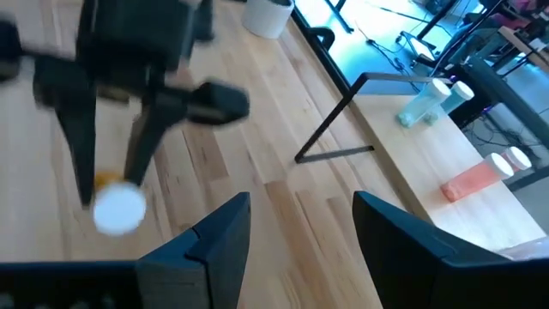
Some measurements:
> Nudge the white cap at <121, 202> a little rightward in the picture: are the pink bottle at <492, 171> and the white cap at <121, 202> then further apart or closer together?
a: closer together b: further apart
a
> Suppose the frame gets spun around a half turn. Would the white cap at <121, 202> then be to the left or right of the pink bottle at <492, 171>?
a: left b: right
b
